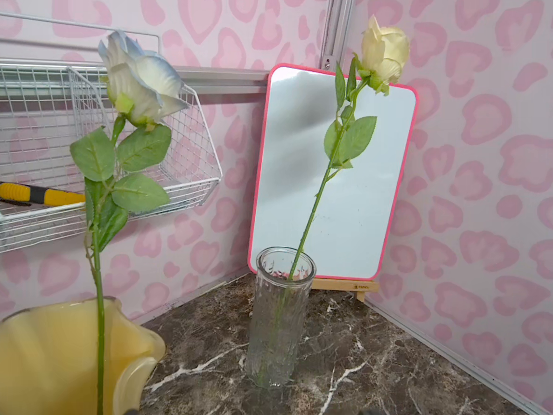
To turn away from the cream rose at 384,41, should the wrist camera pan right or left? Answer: left
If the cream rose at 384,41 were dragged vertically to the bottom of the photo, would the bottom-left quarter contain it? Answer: no
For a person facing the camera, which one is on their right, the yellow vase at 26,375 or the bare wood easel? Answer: the yellow vase
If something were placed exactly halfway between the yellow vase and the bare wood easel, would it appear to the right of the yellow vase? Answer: yes
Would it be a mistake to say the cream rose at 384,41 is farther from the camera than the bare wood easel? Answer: yes
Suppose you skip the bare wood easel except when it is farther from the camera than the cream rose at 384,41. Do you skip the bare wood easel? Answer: no
